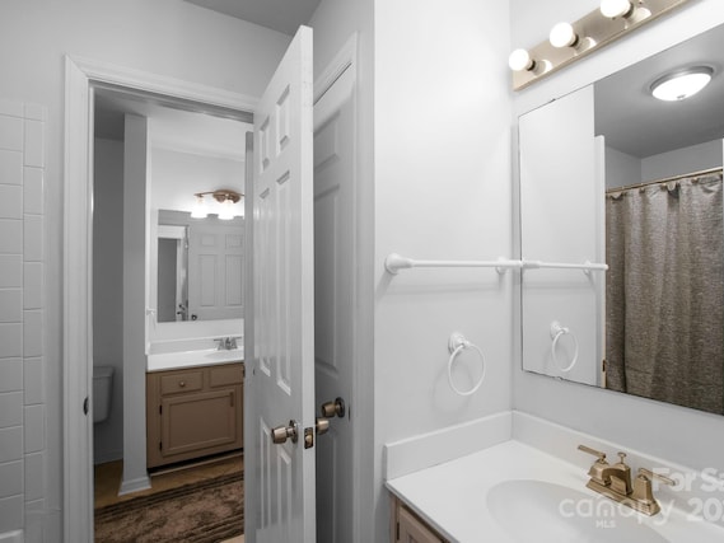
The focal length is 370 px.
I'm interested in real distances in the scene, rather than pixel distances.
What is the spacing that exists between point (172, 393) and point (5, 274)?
5.56ft

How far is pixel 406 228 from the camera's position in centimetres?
109

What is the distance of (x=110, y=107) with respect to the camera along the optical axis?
96.8 inches

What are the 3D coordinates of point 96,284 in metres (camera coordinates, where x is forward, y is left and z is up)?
(2.92, 2.06, -0.10)

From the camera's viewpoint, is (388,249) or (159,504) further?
(159,504)

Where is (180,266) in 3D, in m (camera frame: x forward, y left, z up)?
(3.41, 1.65, 0.05)

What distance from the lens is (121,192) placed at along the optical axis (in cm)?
304

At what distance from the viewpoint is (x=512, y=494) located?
39.8 inches

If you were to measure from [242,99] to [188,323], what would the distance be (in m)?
2.35

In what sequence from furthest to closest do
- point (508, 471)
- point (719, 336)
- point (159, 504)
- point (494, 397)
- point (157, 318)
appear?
point (157, 318) > point (159, 504) > point (494, 397) > point (508, 471) > point (719, 336)

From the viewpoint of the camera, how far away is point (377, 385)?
3.41 feet

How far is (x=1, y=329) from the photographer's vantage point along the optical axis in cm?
125

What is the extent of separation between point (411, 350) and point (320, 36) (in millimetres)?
1303

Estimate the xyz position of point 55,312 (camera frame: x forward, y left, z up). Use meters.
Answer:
(1.32, 1.07, -0.14)

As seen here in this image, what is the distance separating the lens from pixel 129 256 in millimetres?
2537

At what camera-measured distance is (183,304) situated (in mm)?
3357

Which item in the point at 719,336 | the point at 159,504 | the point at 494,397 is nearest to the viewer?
the point at 719,336

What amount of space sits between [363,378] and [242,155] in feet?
10.2

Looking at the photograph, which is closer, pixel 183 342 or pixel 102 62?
pixel 102 62

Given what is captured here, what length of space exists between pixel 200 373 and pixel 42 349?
5.15 feet

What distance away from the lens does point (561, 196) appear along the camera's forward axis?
117cm

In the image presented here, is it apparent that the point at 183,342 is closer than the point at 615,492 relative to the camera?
No

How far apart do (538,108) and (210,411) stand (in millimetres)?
2874
